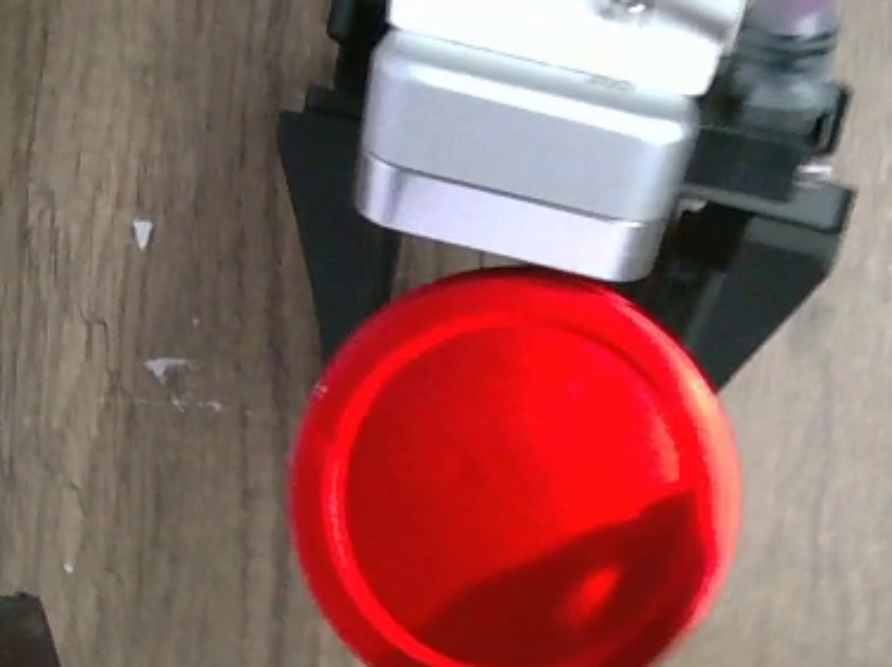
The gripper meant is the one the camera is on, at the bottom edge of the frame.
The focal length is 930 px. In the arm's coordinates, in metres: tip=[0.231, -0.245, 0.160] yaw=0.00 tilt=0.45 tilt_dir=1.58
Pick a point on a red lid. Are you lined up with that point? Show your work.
Red lid: pixel (514, 469)
Going straight down, the gripper lands at: (488, 560)
Offset right in the picture ≈ 0.004 m
Offset up in the picture ≈ 0.013 m
Picture right, in the arm's axes = (cos(yaw), sin(yaw)) = (cos(0.00), sin(0.00)) = (1.000, 0.000)
Picture up, in the arm's axes = (-sin(yaw), cos(yaw)) = (0.000, 1.000)
Move = offset right · picture right + offset up · picture up = 0.004 · (1.000, 0.000) + 0.013 · (0.000, 1.000) = (0.004, 0.013) m
Target = tip + move = (0.231, -0.245) + (0.004, 0.013) = (0.235, -0.232) m
Distance to move = √(0.004² + 0.013²) = 0.014 m
Lined up (within 0.02 m)? 0.014 < 0.02, so yes
